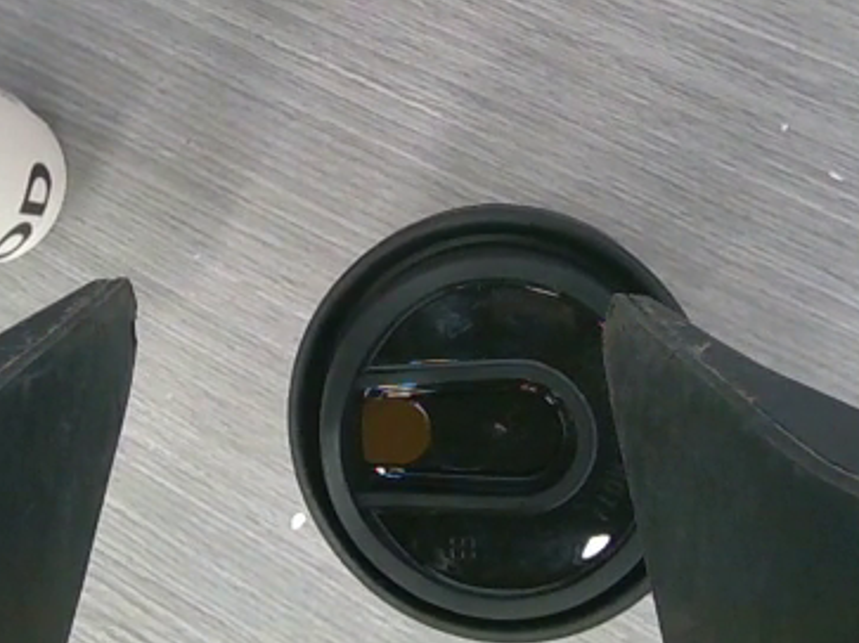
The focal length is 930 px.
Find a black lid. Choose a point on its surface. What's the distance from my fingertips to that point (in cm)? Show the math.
Where the fingertips would meet: pixel (364, 318), depth ≈ 14.9 cm
Black lid: pixel (460, 469), depth ≈ 17.9 cm
Forward = object depth - fingertip depth = 17.9 - 14.9 = 3.0 cm
Right of the fingertips ≈ 1.8 cm
Down from the fingertips ≈ 3.3 cm
Total distance = √(forward² + right² + down²) = √(3.0² + 1.8² + 3.3²) = 4.8 cm
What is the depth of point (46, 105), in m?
0.341
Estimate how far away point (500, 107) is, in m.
0.311
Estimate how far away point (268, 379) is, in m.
0.316
